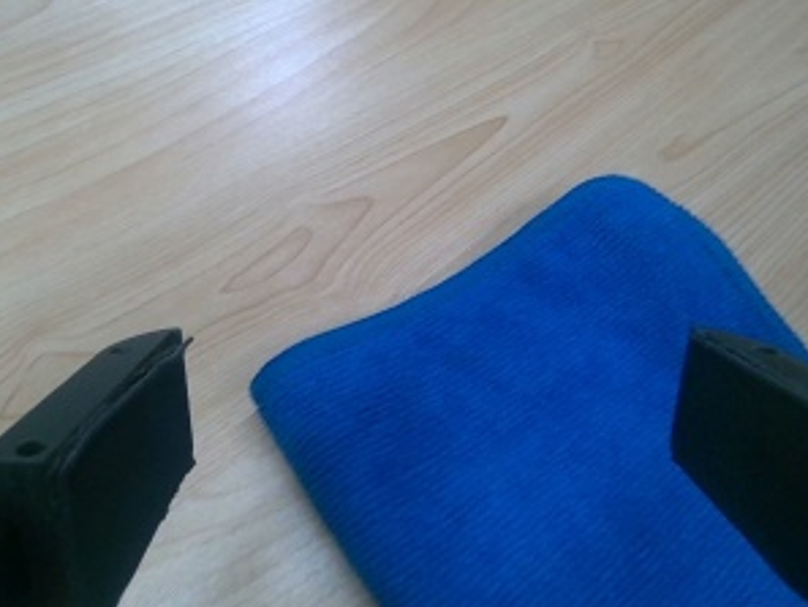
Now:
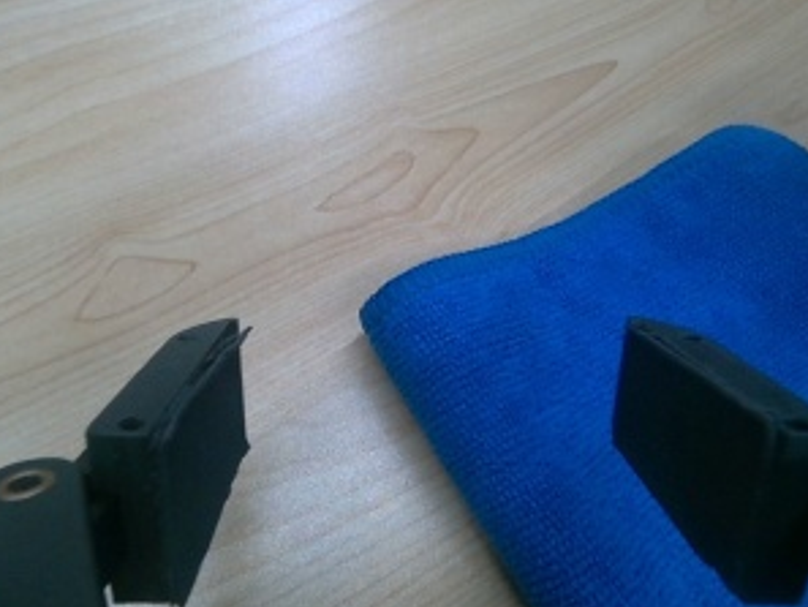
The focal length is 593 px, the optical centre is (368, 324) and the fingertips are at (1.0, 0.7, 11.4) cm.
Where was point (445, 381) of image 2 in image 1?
[317, 451]
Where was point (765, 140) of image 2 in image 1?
[625, 189]
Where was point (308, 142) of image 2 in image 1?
[214, 228]
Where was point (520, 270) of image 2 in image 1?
[397, 336]
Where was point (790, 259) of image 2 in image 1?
[652, 300]
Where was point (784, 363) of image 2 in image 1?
[654, 396]
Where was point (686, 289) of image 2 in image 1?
[562, 334]
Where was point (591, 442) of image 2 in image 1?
[462, 491]
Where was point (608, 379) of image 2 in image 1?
[483, 429]
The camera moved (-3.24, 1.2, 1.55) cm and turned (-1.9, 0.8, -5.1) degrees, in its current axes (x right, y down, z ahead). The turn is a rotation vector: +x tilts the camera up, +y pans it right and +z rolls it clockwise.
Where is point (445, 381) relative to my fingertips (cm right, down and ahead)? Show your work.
Same point in image 1: (317, 451)
Lens distortion: small
Corrected for the turn = (317, 451) rotated by (1.9, -0.8, 5.1) degrees = (299, 425)
Shift in x = 299 - 445 = -146 px
Pixels from centre = 299 - 368 = -69 px
Depth = (focal length * move right - pixels from centre * move ahead) / shift = (593 * (-3.24) - (-69) * 1.55) / (-146) = (-1921.32 - (-106.95)) / (-146) = -1814.37 / (-146) = 12.4 cm
Right of the camera = (x - centre x) * depth / focal length = (445 - 368) * 12.4 / 593 = 1.6 cm
Down from the camera = (y - centre y) * depth / focal length = (381 - 324) * 12.4 / 593 = 1.2 cm
Offset = (right, down, depth) - fingertips = (1.6, 1.2, 12.4) - (1.0, 0.7, 11.4) = (0.6, 0.5, 1.0) cm
Would closing now pinch that exact spot? maybe
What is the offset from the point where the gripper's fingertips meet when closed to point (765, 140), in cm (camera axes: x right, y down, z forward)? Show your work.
Same point in image 1: (625, 189)
Lens distortion: small
Corrected for the turn = (625, 189) rotated by (1.9, -0.8, 5.1) degrees = (629, 192)
Shift in x = 629 - 765 = -136 px
Pixels from centre = 629 - 368 = 261 px
Depth = (focal length * move right - pixels from centre * move ahead) / shift = (593 * (-3.24) - 261 * 1.55) / (-136) = (-1921.32 - 404.55) / (-136) = -2325.87 / (-136) = 17.1 cm
Right of the camera: about 11.6 cm
Down from the camera: about -5.4 cm
Offset = (right, down, depth) - fingertips = (11.6, -5.4, 17.1) - (1.0, 0.7, 11.4) = (10.6, -6.1, 5.7) cm
Would closing now pinch that exact spot? no
